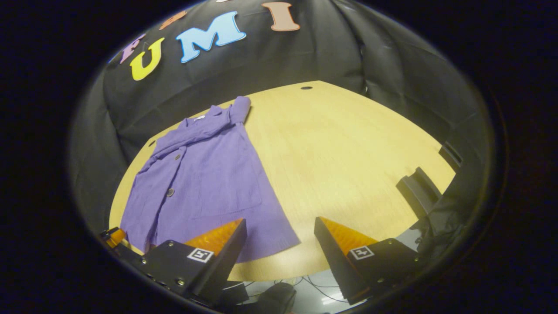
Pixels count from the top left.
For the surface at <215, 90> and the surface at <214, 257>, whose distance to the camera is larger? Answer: the surface at <215, 90>
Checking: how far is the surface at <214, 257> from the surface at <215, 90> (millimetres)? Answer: about 736 mm
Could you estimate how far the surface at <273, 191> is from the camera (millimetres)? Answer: about 184 mm
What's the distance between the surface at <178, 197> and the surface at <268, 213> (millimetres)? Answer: about 168 mm
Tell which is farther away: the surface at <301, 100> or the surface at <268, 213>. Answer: the surface at <301, 100>
